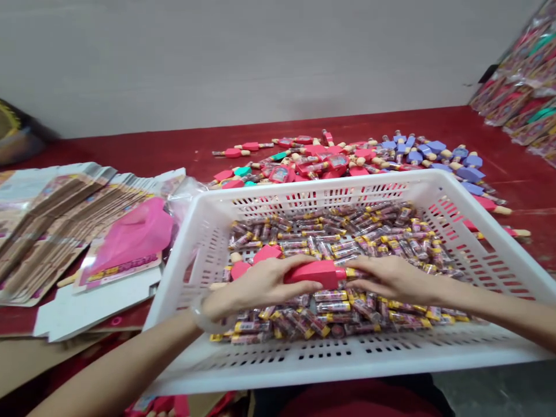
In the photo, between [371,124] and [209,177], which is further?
[371,124]

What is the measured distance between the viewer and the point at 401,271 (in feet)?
0.711

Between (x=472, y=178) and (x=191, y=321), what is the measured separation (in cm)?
85.6

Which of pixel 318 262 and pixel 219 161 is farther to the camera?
pixel 219 161

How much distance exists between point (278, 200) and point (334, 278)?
0.989 ft

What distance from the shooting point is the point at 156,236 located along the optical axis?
58.4 cm

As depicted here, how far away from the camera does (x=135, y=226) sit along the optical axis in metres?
0.637

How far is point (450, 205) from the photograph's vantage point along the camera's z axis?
1.179 ft

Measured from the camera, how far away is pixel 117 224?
0.687 meters

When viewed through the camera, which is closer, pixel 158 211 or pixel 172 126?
pixel 158 211

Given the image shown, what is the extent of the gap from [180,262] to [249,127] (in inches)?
39.50

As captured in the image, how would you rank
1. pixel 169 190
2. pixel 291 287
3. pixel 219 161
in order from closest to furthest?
pixel 291 287 < pixel 169 190 < pixel 219 161

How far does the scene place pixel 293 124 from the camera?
40.97 inches

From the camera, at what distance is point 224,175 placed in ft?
2.475

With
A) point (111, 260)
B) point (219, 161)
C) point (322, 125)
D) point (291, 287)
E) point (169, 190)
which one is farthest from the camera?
point (322, 125)

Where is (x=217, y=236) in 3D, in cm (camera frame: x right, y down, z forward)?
(-15.4, 9.9, 51.6)

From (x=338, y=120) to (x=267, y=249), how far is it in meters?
1.029

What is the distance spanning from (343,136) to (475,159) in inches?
21.11

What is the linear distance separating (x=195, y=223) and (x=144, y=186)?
1.709 feet

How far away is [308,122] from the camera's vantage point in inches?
40.95

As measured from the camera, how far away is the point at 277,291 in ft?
0.747

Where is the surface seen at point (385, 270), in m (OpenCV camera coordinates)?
(0.144, 0.110, 0.222)

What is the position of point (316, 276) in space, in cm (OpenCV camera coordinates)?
(5.6, 12.8, 25.4)
